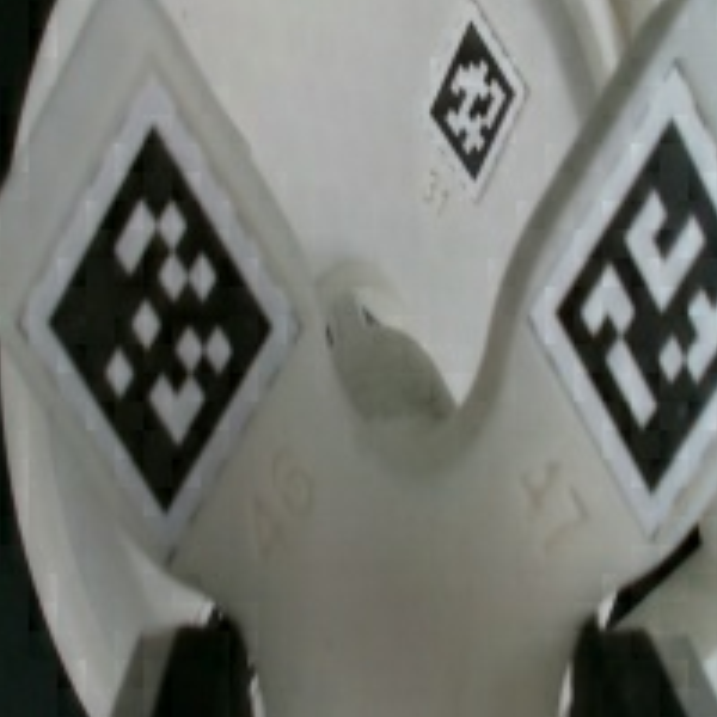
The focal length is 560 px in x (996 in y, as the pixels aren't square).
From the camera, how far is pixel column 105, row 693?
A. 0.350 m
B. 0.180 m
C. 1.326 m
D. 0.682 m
B.
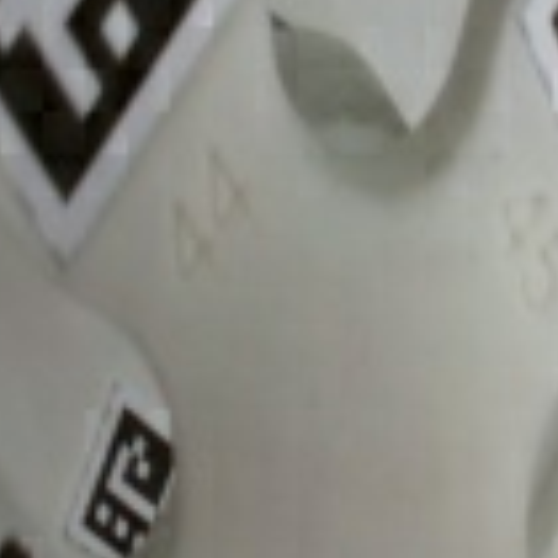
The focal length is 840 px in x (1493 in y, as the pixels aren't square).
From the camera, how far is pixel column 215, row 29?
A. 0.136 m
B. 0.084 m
B.
